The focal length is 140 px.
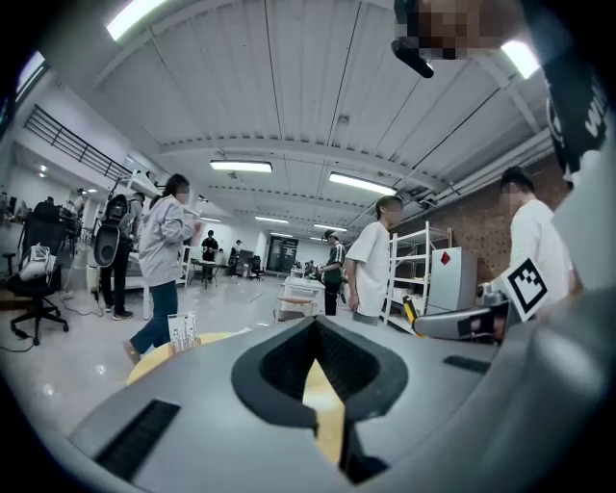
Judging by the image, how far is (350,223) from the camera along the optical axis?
15.286 feet

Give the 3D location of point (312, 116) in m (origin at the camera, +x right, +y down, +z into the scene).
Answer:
(0.037, -1.707, 1.577)

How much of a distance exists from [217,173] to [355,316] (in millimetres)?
4156

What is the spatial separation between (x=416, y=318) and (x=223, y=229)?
539.0 centimetres

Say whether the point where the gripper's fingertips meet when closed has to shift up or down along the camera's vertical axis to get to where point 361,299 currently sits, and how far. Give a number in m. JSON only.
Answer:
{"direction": "down", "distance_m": 0.331}

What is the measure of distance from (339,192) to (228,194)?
321.3cm

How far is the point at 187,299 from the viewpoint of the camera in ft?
7.35

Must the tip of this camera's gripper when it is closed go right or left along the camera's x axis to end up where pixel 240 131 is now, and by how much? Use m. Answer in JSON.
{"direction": "left", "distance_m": 1.129}

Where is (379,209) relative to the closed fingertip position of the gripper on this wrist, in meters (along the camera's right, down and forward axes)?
(0.555, -0.335, 0.975)

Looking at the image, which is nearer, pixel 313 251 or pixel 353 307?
pixel 353 307

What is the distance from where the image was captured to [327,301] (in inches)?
89.55

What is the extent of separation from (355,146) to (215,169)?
319.7 cm

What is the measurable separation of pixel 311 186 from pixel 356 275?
2.94m

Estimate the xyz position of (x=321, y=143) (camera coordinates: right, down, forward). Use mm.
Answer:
(198, -1609, 2050)

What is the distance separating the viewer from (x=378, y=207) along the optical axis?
3.592ft

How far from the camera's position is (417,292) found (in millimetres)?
2687

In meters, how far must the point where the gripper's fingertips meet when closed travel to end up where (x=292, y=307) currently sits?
2.05

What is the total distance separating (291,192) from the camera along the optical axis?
151.66 inches

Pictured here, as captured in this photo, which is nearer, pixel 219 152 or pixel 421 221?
pixel 219 152

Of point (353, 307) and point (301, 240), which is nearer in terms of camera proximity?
point (353, 307)

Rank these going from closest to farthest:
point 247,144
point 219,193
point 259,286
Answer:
1. point 247,144
2. point 219,193
3. point 259,286

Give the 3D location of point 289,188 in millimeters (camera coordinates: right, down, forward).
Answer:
(-534, -1478, 3656)

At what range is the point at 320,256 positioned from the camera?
15.760 feet

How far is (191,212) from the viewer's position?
3.06 meters

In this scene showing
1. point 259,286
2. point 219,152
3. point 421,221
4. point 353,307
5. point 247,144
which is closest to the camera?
point 353,307

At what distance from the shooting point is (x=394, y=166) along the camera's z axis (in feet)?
6.84

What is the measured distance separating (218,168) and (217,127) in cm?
73.5
